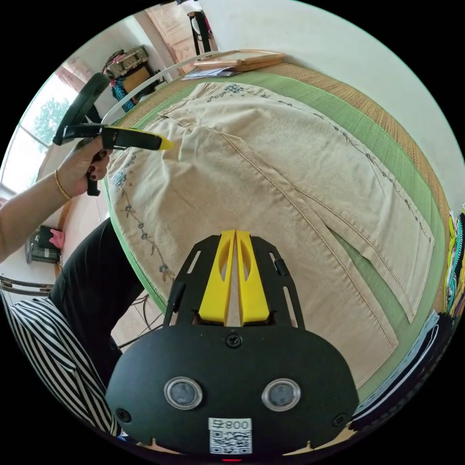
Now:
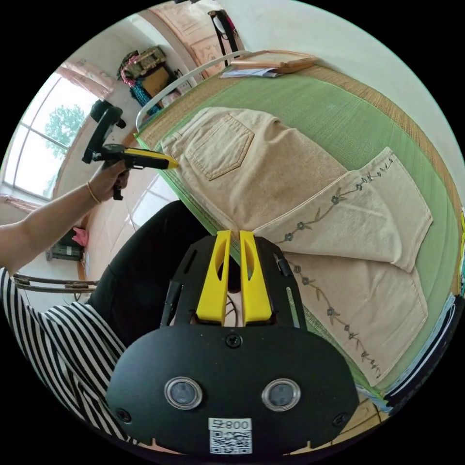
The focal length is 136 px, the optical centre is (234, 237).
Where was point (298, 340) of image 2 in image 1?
on the gripper
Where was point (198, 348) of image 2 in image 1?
on the gripper
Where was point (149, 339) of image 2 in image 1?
on the gripper
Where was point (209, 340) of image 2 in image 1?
on the gripper
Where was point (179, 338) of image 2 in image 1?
on the gripper
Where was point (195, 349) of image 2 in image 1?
on the gripper
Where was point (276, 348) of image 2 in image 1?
on the gripper
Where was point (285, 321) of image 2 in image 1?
on the gripper
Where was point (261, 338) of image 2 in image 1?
on the gripper
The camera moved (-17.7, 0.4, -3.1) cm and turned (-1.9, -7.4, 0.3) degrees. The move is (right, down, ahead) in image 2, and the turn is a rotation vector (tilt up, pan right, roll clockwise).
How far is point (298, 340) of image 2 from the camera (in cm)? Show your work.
In image 1: it moves with the camera, so can't triangulate
Depth ≈ 4.4 cm
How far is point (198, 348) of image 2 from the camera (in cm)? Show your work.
In image 1: it moves with the camera, so can't triangulate
Depth ≈ 4.2 cm
